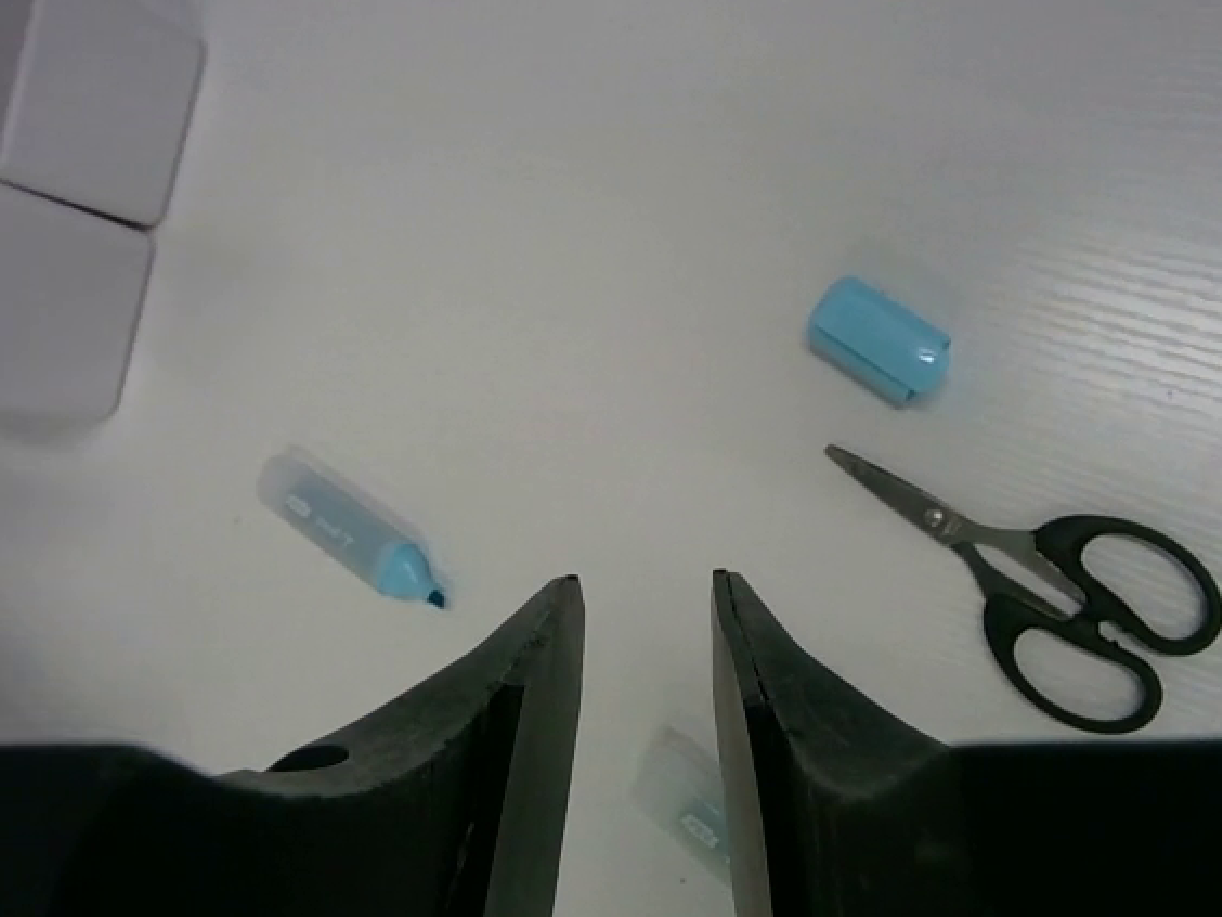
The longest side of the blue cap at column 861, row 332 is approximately 0.04 metres.
